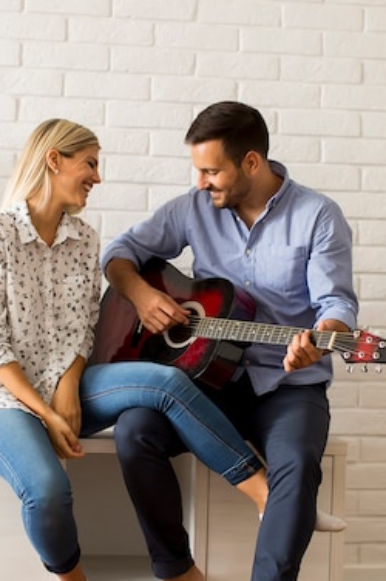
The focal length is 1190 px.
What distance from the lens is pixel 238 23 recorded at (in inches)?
137

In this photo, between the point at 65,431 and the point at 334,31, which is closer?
the point at 65,431

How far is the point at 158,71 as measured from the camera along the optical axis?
3.45m

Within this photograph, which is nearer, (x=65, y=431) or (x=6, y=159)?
(x=65, y=431)

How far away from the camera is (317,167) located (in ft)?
11.5

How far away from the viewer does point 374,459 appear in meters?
3.50

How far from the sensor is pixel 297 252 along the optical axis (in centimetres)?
295

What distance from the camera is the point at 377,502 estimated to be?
11.5 ft

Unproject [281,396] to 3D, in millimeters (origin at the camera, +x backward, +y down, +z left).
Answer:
(-2882, 255, -214)

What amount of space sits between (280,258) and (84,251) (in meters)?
0.49

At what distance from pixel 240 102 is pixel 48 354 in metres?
0.88

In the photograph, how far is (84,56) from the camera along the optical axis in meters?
3.42

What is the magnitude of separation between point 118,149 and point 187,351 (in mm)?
788

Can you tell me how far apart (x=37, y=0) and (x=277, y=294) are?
1.15 meters

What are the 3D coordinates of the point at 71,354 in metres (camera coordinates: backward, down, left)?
(-2.90, 0.16, 0.29)

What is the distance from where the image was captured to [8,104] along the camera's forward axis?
3387 millimetres

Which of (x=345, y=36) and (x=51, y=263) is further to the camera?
(x=345, y=36)

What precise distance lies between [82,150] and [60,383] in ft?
1.91

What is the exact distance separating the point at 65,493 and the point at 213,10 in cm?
155

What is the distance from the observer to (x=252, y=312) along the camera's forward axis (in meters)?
2.93

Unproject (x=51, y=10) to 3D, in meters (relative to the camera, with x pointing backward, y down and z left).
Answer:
(-3.41, -0.80, 0.41)
